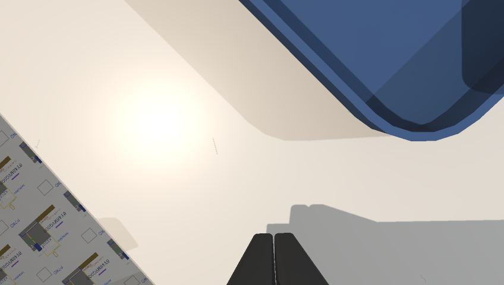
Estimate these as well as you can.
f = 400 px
1. Estimate how far from the lens the spot at (149, 194) is.
19.5 cm
2. TCP to the spot at (282, 112), side/vertical/depth components?
0.5 cm to the right, 3.7 cm up, 5.3 cm forward
3. how much to nudge the hand left or right for the spot at (149, 194)
5.9 cm to the left
4. Shift the hand to face the spot at (144, 11): how much over and up or down?
5.9 cm to the left, 8.0 cm up
5. From the fingertips, how far forward (along the gripper axis) is the spot at (144, 11)?
7.0 cm
